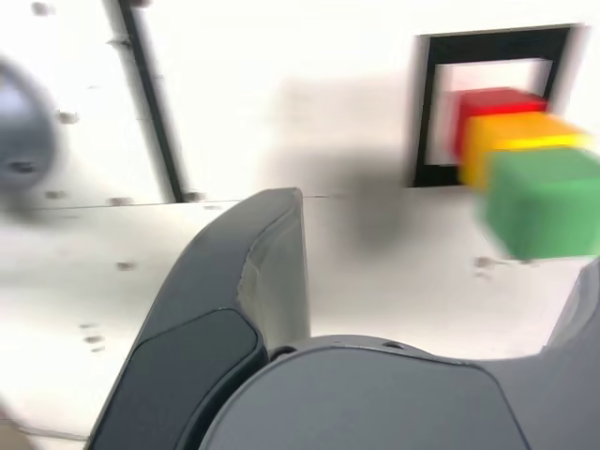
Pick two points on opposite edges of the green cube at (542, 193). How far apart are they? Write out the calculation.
Real span ≈ 5.3 cm
Edges: (542, 149), (542, 258)
Apparent span = 258 - 149 = 109 px
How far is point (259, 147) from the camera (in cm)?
26.9
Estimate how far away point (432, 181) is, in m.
0.282
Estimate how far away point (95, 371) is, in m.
0.417
